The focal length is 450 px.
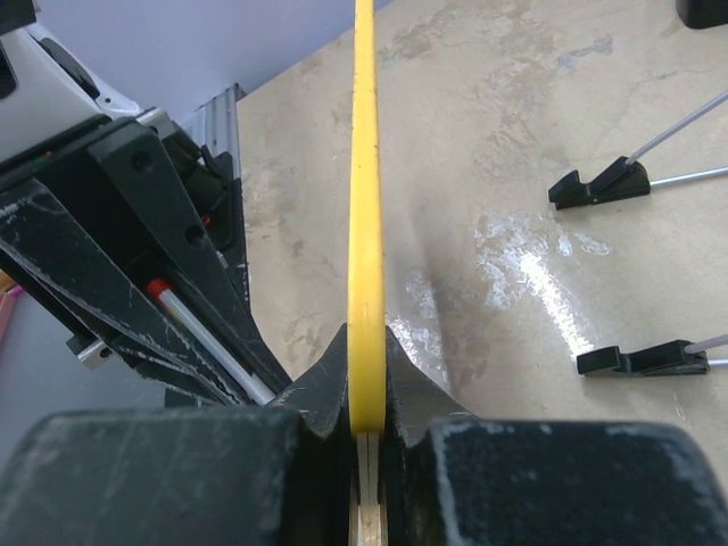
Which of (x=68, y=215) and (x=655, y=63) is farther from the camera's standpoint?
(x=655, y=63)

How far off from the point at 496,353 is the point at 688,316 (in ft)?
0.430

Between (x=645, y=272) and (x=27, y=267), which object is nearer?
(x=27, y=267)

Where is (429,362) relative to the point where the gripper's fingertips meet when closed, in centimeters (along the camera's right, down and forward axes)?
(4.8, 5.0, 21.9)

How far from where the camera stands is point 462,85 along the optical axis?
0.524 m

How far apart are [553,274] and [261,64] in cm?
65.0

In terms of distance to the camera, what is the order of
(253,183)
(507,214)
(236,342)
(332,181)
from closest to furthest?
(236,342) → (507,214) → (332,181) → (253,183)

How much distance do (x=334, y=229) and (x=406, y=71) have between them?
0.830ft

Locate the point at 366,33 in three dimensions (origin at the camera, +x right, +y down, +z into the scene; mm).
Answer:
(-2, -65, 117)

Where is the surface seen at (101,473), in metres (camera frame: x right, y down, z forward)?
(-0.019, 0.014, 0.032)

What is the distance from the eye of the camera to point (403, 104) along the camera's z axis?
0.556 meters

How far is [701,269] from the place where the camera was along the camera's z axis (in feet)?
1.019

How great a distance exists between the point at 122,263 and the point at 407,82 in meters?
0.497

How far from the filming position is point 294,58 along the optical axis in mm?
768

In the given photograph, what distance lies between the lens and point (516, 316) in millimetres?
354

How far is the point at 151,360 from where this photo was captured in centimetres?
19.7

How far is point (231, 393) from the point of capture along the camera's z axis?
17.5cm

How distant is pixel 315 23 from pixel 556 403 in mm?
694

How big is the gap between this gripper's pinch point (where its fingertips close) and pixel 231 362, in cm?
6.4

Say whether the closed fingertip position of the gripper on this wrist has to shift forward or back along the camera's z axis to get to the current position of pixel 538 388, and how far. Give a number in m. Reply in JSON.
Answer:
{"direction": "forward", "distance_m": 0.170}

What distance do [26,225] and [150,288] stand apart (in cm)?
4.7

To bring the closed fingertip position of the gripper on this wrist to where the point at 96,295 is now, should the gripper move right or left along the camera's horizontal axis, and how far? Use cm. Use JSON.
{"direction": "left", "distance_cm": 9.6}

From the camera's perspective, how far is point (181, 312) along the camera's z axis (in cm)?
17.6

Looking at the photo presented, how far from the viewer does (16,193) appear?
14.0cm

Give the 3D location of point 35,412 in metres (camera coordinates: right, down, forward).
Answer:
(-0.431, 0.169, 0.564)

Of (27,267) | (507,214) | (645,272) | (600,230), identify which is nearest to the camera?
(27,267)
